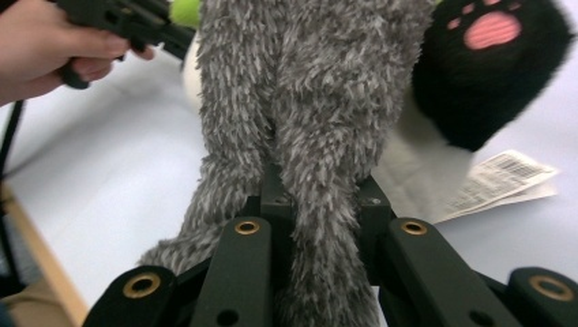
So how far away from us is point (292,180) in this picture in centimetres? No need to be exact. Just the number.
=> 8
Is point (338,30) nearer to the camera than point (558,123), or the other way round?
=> point (338,30)
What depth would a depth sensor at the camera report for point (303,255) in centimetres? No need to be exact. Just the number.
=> 8
